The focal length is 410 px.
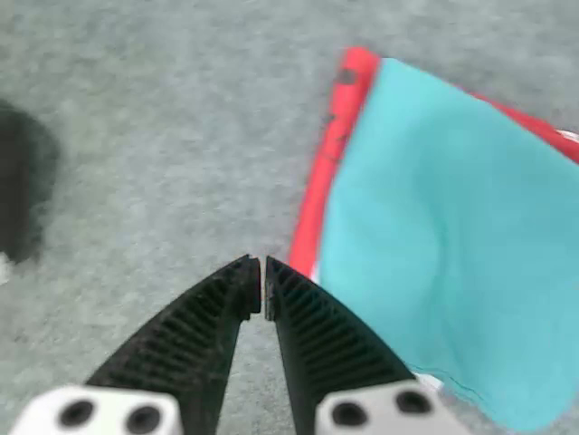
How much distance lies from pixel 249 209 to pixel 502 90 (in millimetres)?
167

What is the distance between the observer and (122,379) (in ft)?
0.27

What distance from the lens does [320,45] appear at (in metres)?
0.23

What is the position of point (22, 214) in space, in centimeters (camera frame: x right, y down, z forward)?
(-14.6, 0.1, 23.0)

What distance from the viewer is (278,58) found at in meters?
0.23

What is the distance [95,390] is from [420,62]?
230mm

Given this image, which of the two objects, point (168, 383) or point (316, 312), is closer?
point (168, 383)

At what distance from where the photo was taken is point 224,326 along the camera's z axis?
0.335ft

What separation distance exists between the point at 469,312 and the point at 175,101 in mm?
194

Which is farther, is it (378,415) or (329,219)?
(329,219)

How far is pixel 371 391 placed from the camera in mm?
78

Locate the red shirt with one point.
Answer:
(330, 172)

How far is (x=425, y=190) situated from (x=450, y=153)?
2.1 cm

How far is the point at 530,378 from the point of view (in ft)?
0.72

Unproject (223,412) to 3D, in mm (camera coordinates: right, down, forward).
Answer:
(-40, 131, 272)

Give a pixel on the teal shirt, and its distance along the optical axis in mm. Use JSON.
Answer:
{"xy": [452, 227], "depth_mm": 209}

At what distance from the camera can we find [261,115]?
0.23 meters

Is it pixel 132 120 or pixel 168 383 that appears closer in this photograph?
pixel 168 383

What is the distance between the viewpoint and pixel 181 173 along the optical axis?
0.771 ft
